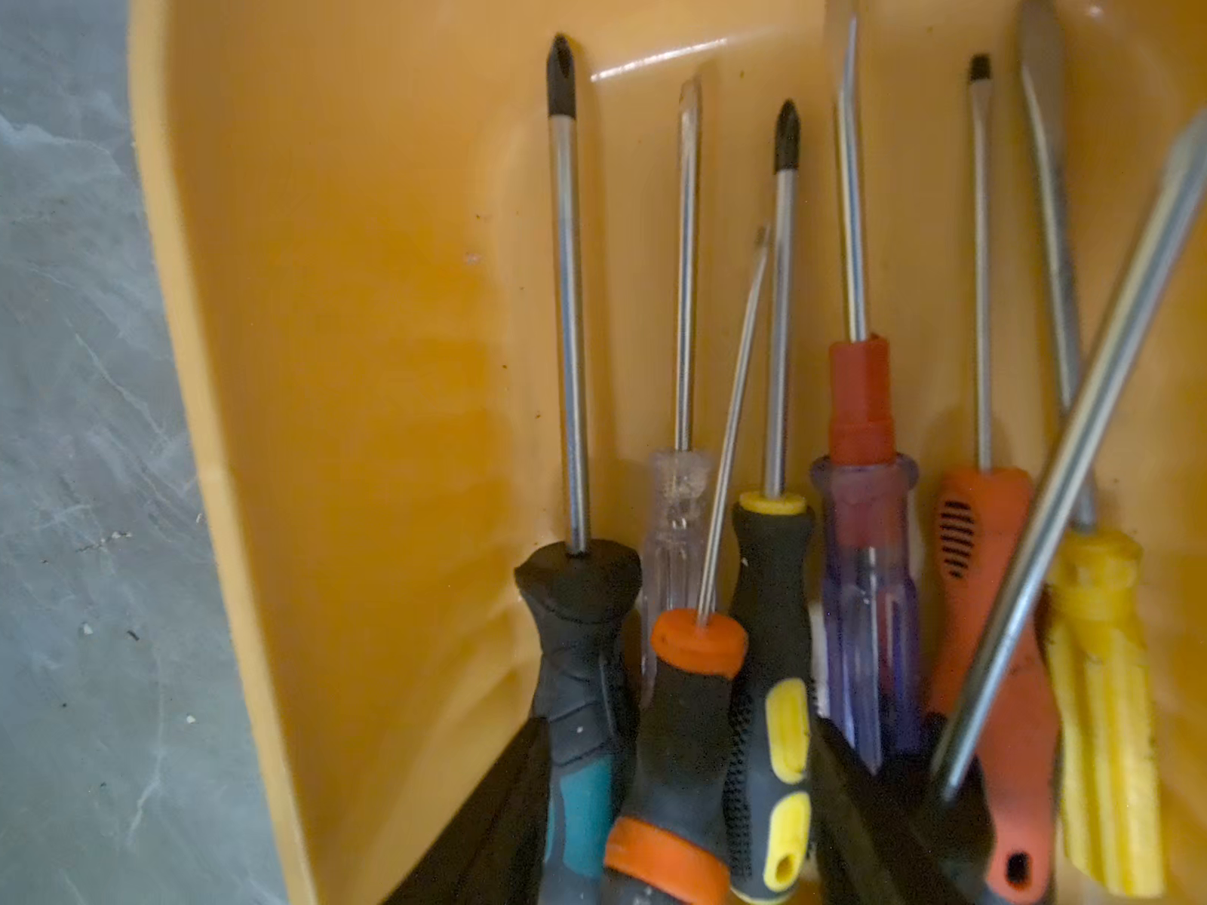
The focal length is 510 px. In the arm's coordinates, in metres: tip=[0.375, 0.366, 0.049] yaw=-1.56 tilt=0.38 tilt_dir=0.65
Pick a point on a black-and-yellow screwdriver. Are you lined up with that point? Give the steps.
Black-and-yellow screwdriver: pixel (768, 783)
Going straight down, the gripper lands at: (671, 713)
Gap right in the picture ≈ 0.020 m
Gap up in the picture ≈ -0.015 m
Picture right, in the arm's axes = (cos(yaw), sin(yaw)) = (cos(-1.56), sin(-1.56)) = (0.011, -1.000)
Picture up, in the arm's axes = (-sin(yaw), cos(yaw)) = (1.000, 0.011)
Move = gap right × picture right + gap up × picture up = 0.020 × (0.011, -1.000) + (-0.015) × (1.000, 0.011) = (-0.015, -0.020) m
New position = tip + move = (0.375, 0.366) + (-0.015, -0.020) = (0.360, 0.346) m
Length of the move = √((-0.015)² + (-0.020)²) = 0.025 m
Lined up (within 0.02 m)? 0.025 ≥ 0.02, so no
